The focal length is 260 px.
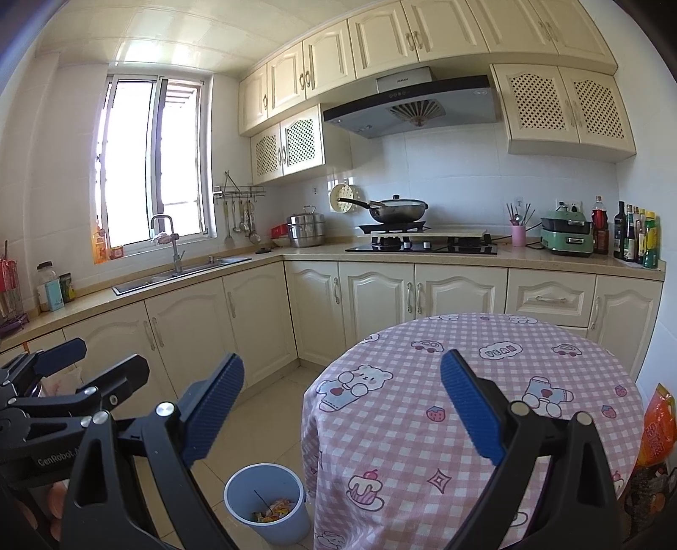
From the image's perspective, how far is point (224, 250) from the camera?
1.799m

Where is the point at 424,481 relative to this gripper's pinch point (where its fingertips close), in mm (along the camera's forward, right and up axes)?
(67, 83, -163)

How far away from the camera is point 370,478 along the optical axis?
212 mm

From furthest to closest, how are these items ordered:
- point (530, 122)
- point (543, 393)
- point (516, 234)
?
1. point (516, 234)
2. point (530, 122)
3. point (543, 393)

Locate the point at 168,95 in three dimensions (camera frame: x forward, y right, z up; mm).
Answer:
(1283, -1345, 1461)

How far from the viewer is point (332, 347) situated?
149.7cm

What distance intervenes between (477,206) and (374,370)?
1.322 m

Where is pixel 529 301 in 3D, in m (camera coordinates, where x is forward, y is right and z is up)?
(0.827, 0.737, -0.069)

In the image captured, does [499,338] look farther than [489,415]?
Yes

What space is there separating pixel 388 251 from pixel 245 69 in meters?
1.919

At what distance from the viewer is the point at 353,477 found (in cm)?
21.7

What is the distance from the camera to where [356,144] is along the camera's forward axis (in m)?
1.688

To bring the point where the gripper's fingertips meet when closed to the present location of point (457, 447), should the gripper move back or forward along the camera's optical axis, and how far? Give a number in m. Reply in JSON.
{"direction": "forward", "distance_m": 0.103}

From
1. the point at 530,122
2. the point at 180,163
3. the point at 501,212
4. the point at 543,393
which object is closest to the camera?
the point at 543,393

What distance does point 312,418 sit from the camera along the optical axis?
34.8 cm

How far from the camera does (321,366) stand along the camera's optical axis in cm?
159.8

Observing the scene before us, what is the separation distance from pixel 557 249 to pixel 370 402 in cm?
104.4

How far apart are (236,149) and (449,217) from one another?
65.43 inches

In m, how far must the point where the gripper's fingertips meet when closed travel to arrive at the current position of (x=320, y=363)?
1.539

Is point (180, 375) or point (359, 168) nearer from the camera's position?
point (180, 375)

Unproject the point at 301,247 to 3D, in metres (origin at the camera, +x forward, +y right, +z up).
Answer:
(1.833, -0.282, 0.256)

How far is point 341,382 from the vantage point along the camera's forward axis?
1.303 feet

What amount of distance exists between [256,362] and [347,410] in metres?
1.225

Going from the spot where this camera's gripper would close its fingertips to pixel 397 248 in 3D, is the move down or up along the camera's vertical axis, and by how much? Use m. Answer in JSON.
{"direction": "up", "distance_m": 0.207}

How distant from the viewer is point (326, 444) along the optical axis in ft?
0.893

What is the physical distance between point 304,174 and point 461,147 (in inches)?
43.79

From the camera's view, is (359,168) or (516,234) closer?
(516,234)
